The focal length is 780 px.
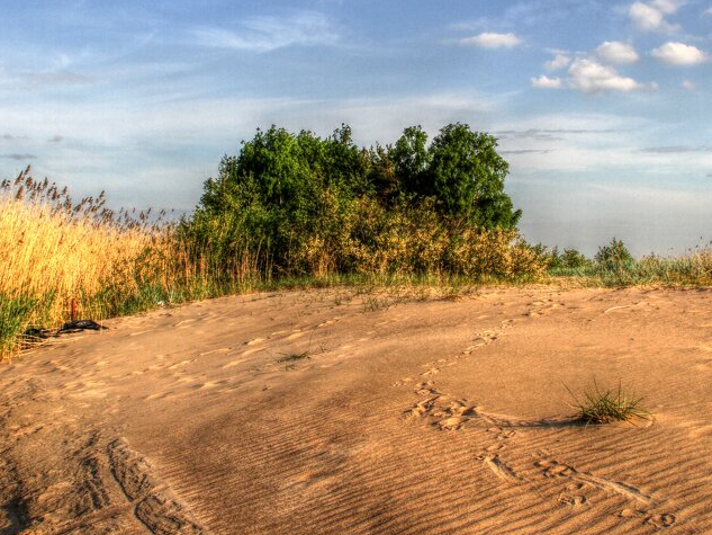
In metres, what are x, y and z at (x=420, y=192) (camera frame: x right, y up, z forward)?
(2.51, 2.92, 29.88)

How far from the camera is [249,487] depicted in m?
4.80

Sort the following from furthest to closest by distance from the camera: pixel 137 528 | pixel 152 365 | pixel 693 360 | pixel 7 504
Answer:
pixel 152 365, pixel 693 360, pixel 7 504, pixel 137 528

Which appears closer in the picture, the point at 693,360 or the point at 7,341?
the point at 693,360

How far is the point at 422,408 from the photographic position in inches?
231

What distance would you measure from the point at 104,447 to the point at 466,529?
3.37 m

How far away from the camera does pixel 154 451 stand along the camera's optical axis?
588cm

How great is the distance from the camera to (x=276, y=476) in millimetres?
4888

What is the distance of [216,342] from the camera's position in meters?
10.5

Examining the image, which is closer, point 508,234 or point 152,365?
point 152,365

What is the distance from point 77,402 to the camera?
7993 millimetres

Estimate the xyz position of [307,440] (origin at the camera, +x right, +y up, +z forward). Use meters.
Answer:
(-0.32, -1.19, 5.49)

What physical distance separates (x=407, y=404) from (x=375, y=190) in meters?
23.7

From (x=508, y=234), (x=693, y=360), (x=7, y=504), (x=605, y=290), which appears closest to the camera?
(x=7, y=504)

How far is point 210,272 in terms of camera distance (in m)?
19.1

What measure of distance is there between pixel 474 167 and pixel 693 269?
14539mm

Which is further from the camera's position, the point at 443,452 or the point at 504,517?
the point at 443,452

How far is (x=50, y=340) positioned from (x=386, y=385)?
7.01m

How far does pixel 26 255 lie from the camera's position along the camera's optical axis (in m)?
11.2

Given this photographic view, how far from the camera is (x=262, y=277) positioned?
825 inches

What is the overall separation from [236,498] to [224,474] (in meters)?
0.47

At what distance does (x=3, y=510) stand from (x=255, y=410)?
2.00m

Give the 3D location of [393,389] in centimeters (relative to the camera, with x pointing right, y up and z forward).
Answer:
(32, -101, 656)
